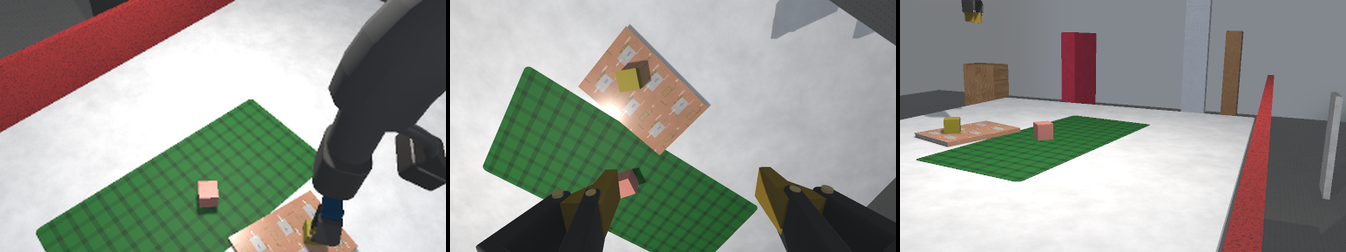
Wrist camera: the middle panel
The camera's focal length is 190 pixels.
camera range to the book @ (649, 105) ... 14.6 in
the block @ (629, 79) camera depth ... 12.7 in
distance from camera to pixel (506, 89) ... 14.6 in
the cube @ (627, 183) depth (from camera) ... 15.4 in
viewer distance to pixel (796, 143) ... 16.1 in
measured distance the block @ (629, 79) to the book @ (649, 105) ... 2.7 in
